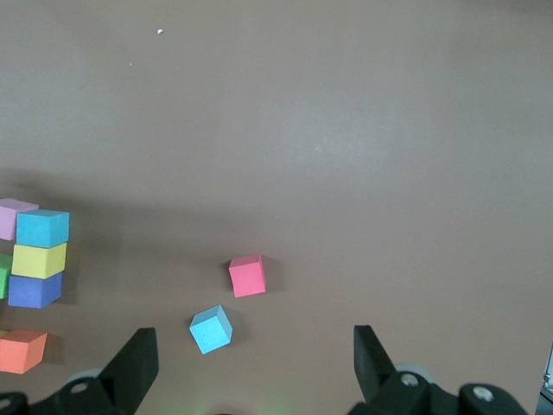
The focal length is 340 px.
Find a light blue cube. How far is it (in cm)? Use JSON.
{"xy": [210, 328], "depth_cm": 63.7}
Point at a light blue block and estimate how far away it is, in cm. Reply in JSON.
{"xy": [43, 228], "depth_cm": 60.3}
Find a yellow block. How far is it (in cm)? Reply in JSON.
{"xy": [37, 263], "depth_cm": 60.8}
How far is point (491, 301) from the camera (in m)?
0.70
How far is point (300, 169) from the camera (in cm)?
66.2
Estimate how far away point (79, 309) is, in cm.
69.0
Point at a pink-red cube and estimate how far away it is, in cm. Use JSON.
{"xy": [246, 268], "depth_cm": 62.3}
